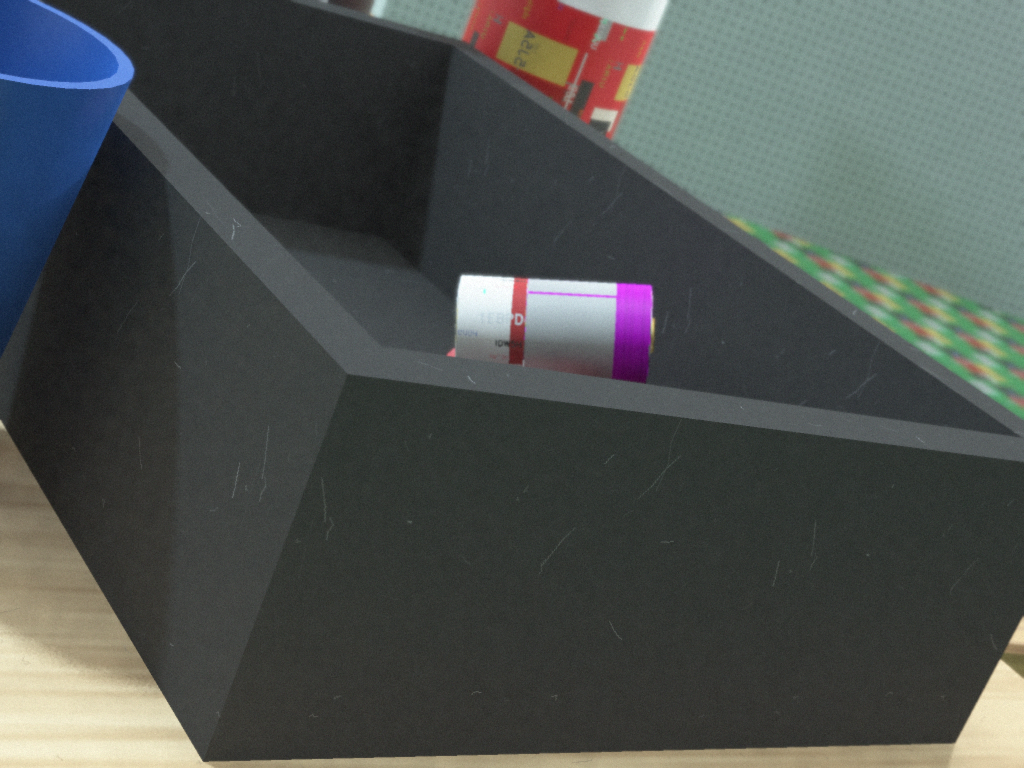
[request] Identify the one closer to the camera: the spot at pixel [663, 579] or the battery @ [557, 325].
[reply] the spot at pixel [663, 579]
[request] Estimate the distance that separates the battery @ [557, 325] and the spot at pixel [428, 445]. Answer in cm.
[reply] 16.2cm
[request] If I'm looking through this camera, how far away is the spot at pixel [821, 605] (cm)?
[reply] 37.0cm
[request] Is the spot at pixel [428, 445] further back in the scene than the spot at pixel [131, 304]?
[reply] no
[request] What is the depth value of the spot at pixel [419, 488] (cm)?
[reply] 29.8cm
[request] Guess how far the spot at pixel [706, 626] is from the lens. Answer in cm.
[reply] 35.4cm
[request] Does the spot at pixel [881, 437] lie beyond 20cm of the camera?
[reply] yes
